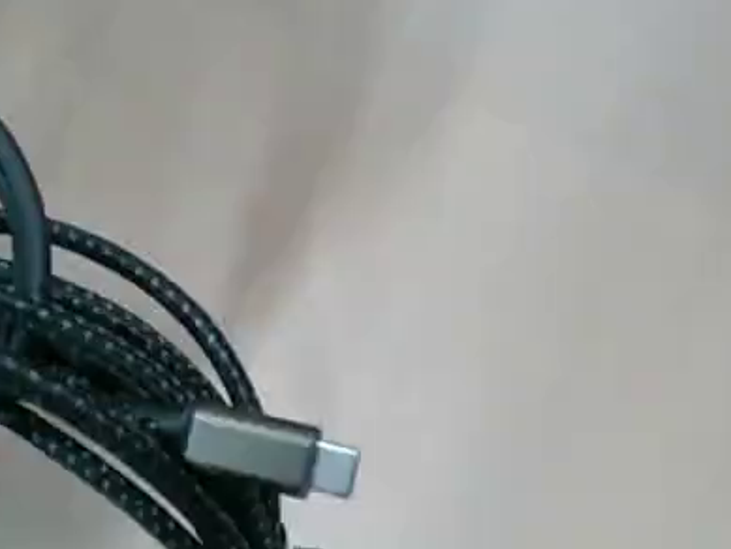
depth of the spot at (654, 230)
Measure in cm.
28.5 centimeters

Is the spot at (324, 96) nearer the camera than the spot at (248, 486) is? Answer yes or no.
no

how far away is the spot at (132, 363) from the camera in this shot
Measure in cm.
11.9 centimeters

